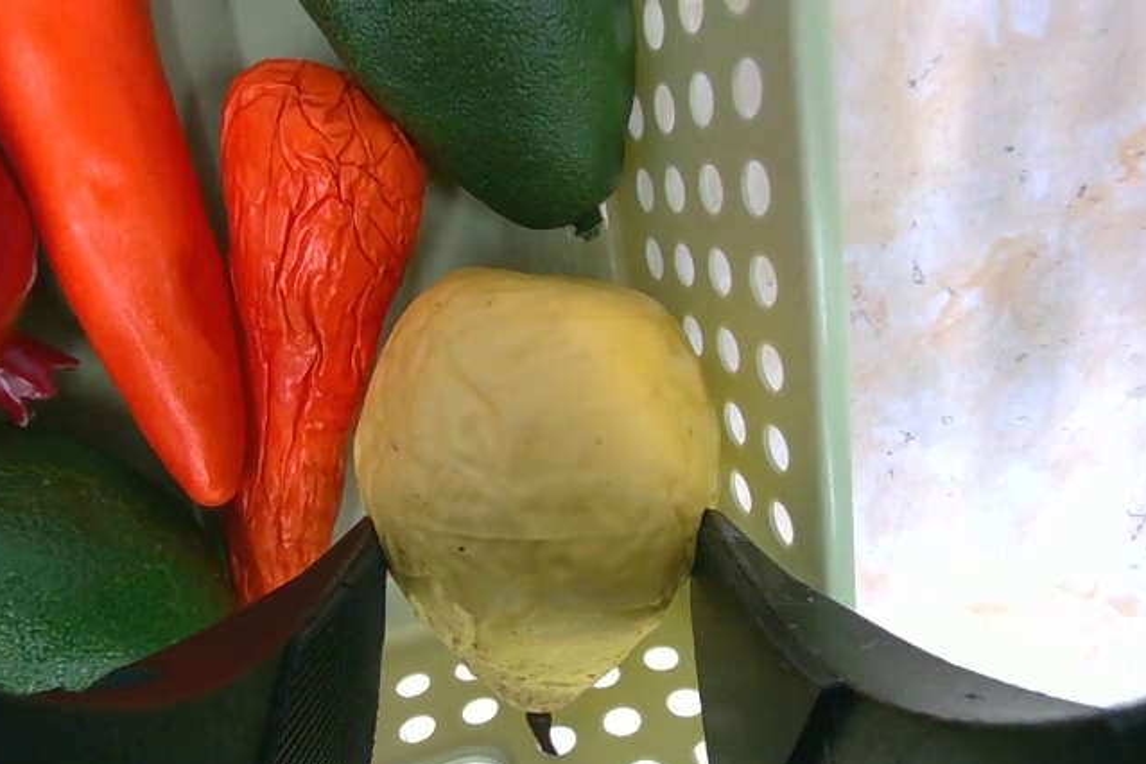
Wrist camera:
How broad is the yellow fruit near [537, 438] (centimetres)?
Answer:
6.2 centimeters.
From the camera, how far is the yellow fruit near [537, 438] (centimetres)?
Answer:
11.3 centimeters.
